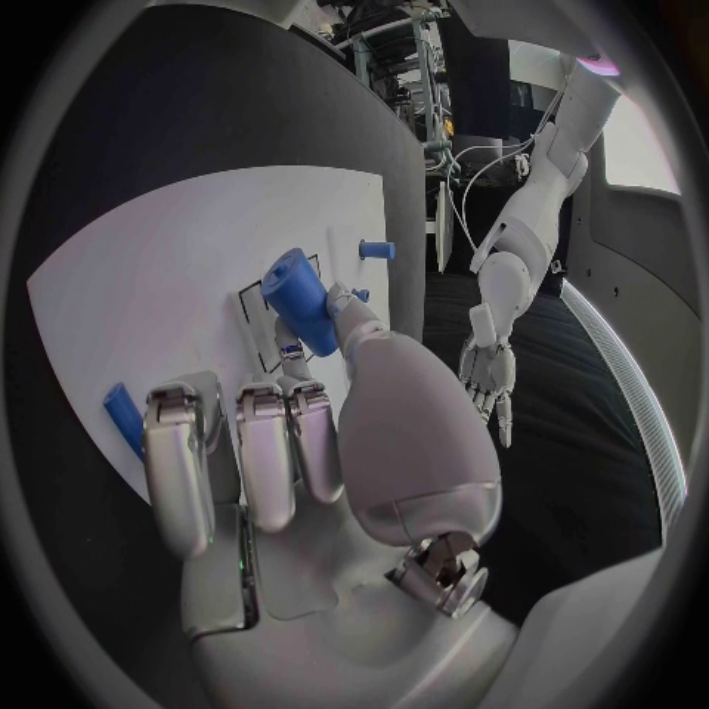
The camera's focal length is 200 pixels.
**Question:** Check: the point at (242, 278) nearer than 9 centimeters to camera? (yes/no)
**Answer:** no

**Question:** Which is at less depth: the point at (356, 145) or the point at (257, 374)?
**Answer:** the point at (257, 374)

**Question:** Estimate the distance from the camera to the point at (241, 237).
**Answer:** 11.7 centimeters

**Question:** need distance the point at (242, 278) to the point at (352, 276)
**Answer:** 14.1 centimeters

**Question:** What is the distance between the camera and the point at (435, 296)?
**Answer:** 193.4 centimeters

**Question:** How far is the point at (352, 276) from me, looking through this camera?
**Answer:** 23.6 centimeters

